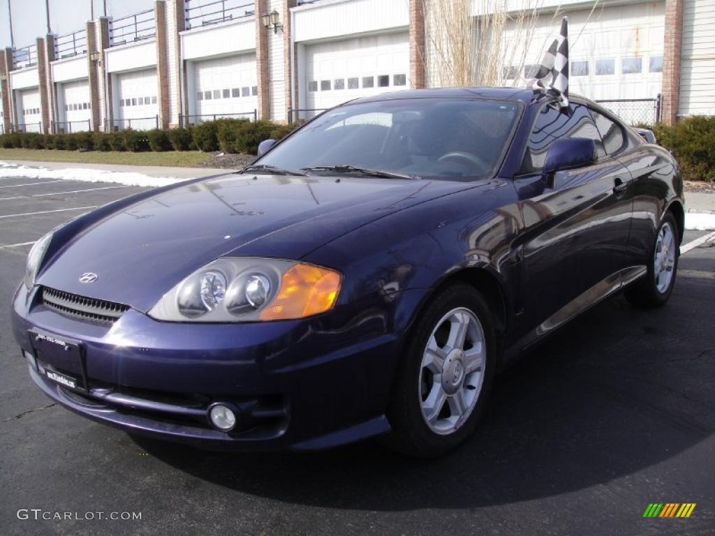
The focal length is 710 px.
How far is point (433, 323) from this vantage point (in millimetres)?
2650

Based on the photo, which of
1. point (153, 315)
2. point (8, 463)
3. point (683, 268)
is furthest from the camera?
point (683, 268)

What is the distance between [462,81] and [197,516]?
41.9 ft

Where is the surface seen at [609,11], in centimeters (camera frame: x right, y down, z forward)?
(674, -687, 1906)

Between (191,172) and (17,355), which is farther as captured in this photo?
(191,172)

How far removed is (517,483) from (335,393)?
0.83m

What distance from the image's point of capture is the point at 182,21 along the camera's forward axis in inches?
1316

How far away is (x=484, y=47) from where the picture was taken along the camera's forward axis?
14.3 meters

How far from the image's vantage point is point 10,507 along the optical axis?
8.40ft

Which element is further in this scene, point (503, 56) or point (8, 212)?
point (503, 56)

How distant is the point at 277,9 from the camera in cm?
2778

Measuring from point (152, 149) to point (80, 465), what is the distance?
27.0 m

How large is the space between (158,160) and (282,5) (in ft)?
27.6

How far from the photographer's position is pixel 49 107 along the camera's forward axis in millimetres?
46625

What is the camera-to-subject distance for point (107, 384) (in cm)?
250

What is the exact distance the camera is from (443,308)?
2.69 m

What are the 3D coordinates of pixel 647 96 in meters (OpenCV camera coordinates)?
(7.66, -4.52, 18.80)

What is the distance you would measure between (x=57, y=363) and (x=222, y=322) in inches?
28.8

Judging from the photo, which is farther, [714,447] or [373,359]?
[714,447]

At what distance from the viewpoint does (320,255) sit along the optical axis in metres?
2.45

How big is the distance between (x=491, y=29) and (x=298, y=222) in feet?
41.8

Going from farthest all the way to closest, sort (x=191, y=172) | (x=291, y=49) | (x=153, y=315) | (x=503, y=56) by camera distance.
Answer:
(x=291, y=49)
(x=191, y=172)
(x=503, y=56)
(x=153, y=315)

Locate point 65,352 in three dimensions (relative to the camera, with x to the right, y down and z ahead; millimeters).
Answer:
(-1044, 304, 2551)
